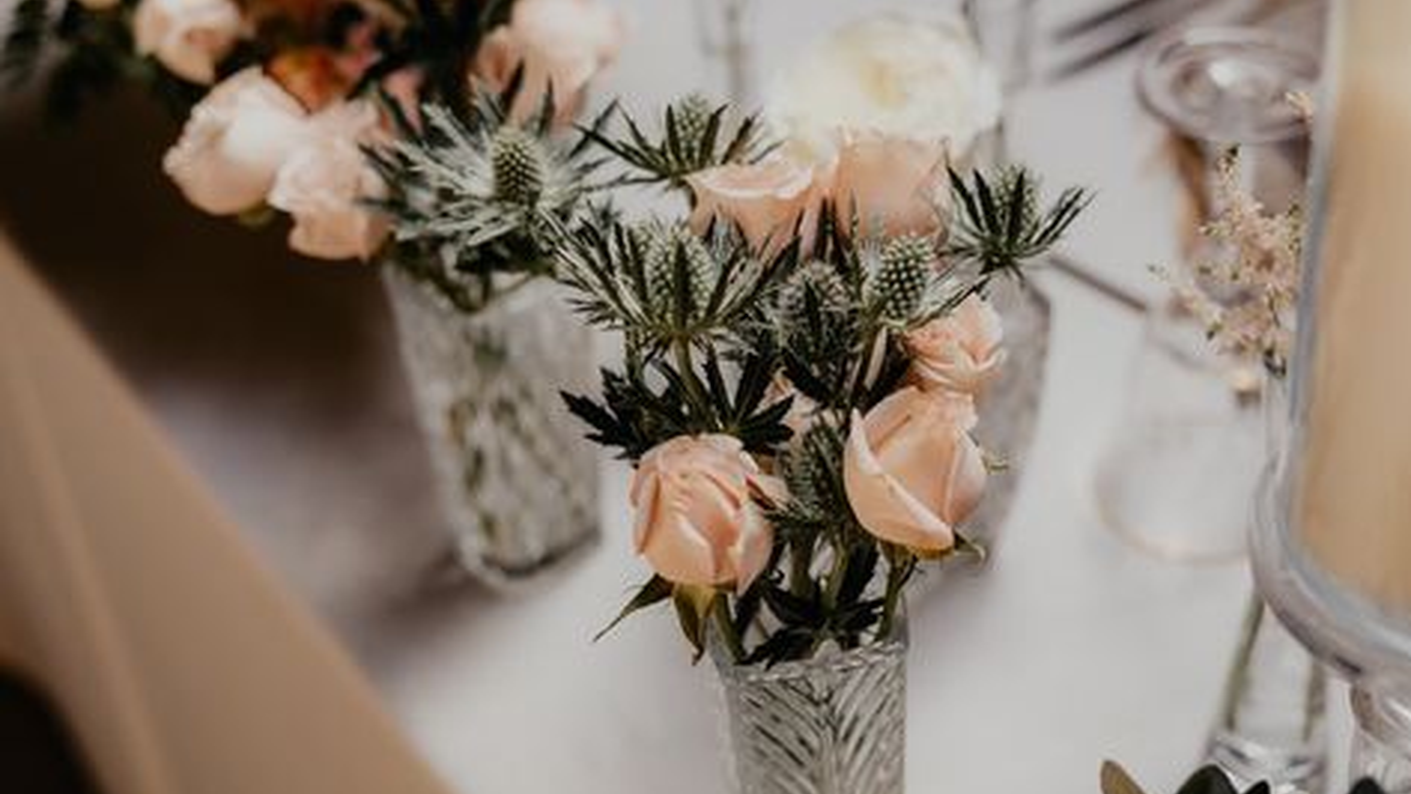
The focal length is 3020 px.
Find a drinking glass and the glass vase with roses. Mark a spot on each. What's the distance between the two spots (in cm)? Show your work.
Drinking glass: at (1173, 338), depth ≈ 96.5 cm
Glass vase with roses: at (803, 458), depth ≈ 71.0 cm
Offset in the image plane ≈ 10.8 cm
Depth offset = 96.5 - 71.0 = 25.5 cm
Straight-line distance = √(offset in the image plane² + depth offset²) = √(10.8² + 25.5²) = 27.7 cm
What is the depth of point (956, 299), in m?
0.706
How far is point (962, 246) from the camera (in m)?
0.730
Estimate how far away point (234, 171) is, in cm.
87.7
